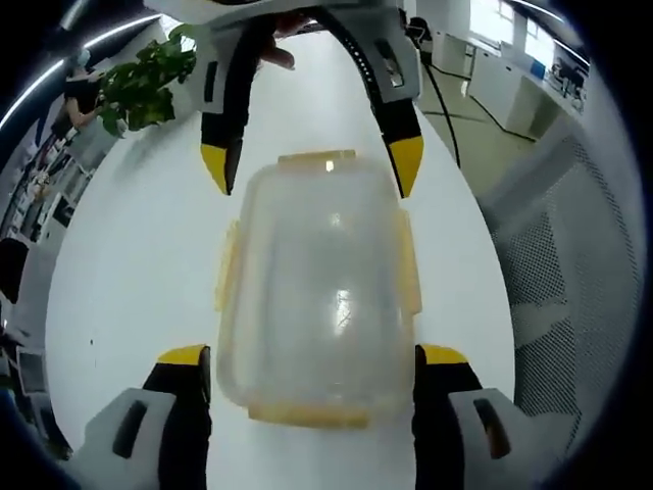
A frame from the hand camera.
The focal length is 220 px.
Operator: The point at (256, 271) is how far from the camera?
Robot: 20.1 centimeters
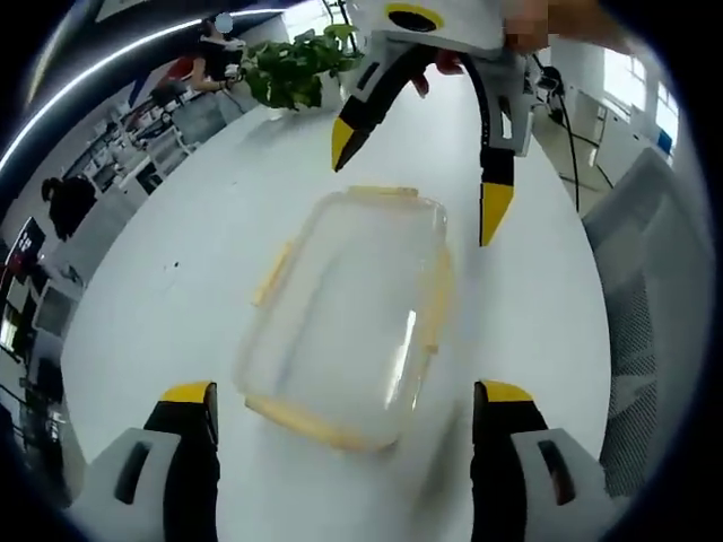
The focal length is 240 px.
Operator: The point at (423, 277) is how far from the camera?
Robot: 21.7 centimeters
